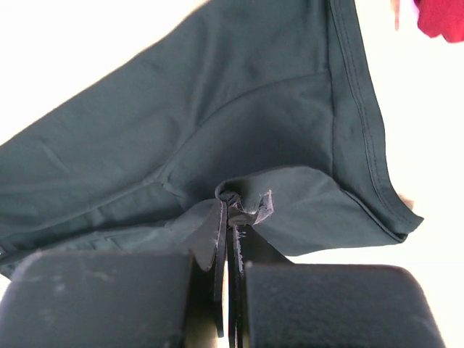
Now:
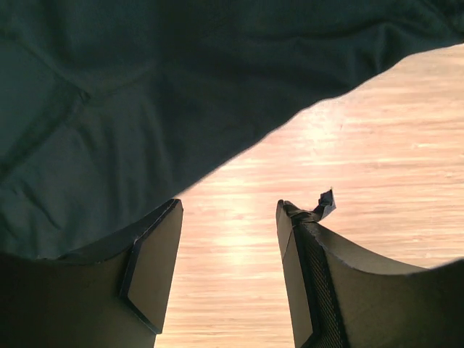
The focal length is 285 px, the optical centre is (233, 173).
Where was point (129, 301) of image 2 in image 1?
on the gripper
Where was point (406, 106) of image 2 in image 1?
[406, 189]
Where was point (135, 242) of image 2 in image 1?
on the gripper
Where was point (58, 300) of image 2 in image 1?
on the gripper
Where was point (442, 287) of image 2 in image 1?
on the gripper
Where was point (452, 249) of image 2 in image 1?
out of view
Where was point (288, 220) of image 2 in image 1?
on the gripper
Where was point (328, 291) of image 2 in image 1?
on the gripper
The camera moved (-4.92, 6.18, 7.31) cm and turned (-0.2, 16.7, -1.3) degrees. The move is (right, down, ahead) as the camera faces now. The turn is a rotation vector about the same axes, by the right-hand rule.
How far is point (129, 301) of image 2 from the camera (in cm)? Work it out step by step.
Same point in image 1: it moves with the camera, so can't triangulate
Estimated depth ≈ 7.7 cm
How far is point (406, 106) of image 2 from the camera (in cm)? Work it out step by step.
Same point in image 1: (406, 189)
Lens distortion: small
Corrected for the turn = (406, 189) rotated by (0.2, -16.7, 1.3) degrees = (307, 189)
Parallax in x = 307 - 406 = -99 px
Pixels from centre = 307 - 233 = 74 px
Depth = (focal length · move right - pixels from centre · move ahead) / parallax = (285 · (-4.92) - 74 · 7.31) / (-99) = (-1402.2 - 540.94) / (-99) = -1943.14 / (-99) = 19.6 cm
